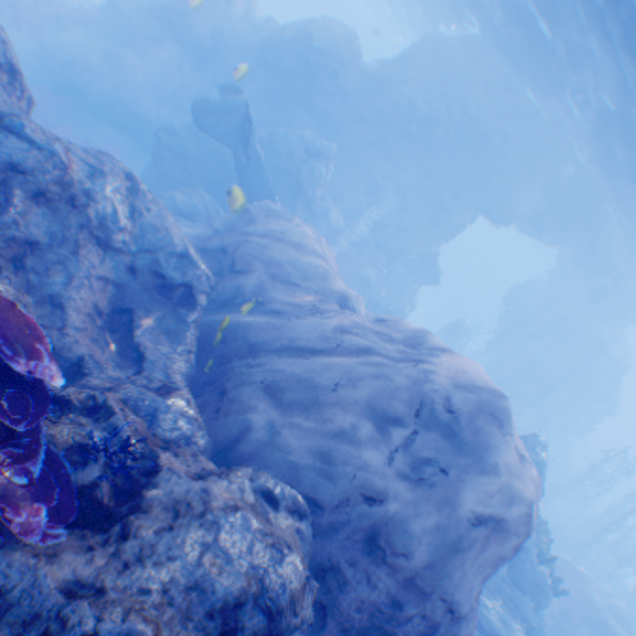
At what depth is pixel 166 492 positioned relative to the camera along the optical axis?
5233 mm

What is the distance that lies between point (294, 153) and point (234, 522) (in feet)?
65.6

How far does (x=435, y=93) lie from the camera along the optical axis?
90.8ft

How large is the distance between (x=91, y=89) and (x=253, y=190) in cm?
938

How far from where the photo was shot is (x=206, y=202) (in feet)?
61.0

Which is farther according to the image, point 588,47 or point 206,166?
point 206,166

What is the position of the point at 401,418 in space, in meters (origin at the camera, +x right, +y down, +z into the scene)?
(1.11, 1.34, 7.72)

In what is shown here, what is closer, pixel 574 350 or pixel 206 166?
pixel 206 166

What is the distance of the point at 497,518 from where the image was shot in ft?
22.4

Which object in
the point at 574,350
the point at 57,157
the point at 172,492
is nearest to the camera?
the point at 172,492

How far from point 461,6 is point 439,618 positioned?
27493mm

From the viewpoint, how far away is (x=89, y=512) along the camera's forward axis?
4853 mm

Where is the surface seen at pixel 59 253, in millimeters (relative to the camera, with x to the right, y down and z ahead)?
(-3110, -734, 7566)

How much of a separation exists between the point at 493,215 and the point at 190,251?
24169mm

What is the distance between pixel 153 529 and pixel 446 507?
140 inches

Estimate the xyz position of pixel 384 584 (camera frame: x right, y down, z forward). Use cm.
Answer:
(75, 296, 632)

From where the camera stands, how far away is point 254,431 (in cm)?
734

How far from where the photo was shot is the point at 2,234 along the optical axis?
6.98m

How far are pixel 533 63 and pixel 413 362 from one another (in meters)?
19.7

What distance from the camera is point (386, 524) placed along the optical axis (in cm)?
660

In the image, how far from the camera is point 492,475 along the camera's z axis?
23.7ft

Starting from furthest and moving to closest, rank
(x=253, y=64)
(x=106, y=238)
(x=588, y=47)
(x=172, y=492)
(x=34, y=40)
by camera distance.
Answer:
(x=253, y=64) → (x=34, y=40) → (x=588, y=47) → (x=106, y=238) → (x=172, y=492)

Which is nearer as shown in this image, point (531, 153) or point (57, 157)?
point (57, 157)
